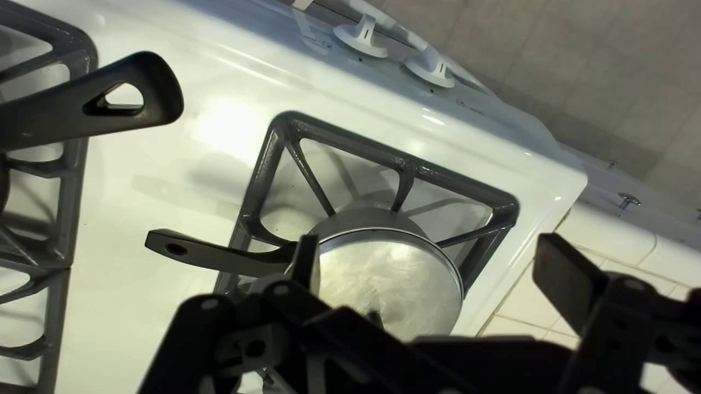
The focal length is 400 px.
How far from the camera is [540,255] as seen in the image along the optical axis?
0.510ft

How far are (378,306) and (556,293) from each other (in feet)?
0.647

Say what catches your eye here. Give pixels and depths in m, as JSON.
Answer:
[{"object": "lid", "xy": [395, 279], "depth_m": 0.318}]

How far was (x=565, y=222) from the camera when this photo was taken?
42.2 cm

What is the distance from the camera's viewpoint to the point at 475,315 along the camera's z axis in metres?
0.474

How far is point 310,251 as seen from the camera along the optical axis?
0.140 m

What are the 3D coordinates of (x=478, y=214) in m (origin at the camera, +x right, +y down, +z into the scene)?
(0.132, 0.016, 0.422)

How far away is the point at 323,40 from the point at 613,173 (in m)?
0.950

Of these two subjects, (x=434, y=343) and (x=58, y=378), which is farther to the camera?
(x=58, y=378)

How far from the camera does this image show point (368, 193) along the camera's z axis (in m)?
0.411

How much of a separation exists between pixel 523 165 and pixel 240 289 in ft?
1.029

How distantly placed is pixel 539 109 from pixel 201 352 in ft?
4.727

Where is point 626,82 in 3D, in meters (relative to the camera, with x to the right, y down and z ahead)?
(0.888, -0.380, 1.307)

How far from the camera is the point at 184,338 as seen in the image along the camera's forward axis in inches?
3.74

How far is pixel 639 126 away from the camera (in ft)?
4.524

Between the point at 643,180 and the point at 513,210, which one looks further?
the point at 643,180

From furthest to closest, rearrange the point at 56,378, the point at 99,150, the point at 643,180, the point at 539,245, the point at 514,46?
the point at 643,180
the point at 514,46
the point at 56,378
the point at 99,150
the point at 539,245

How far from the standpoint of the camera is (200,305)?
106 mm
